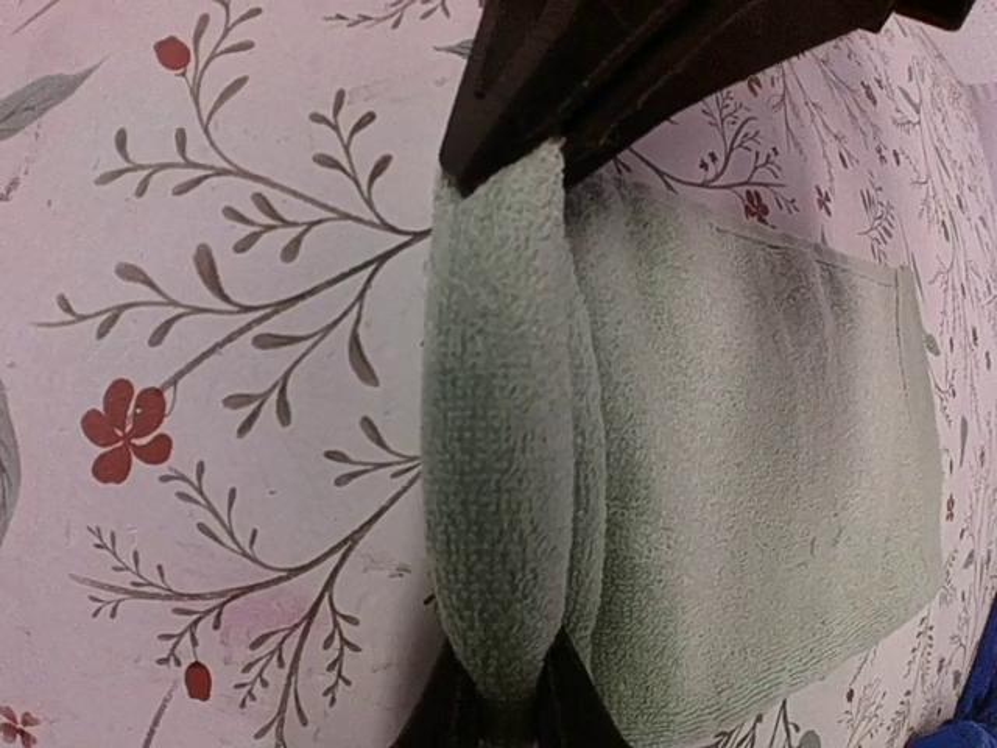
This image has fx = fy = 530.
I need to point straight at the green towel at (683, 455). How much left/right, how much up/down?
Slide 4.0 cm right and 2.2 cm up.
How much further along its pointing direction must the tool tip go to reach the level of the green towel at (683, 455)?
Still 3.2 cm.
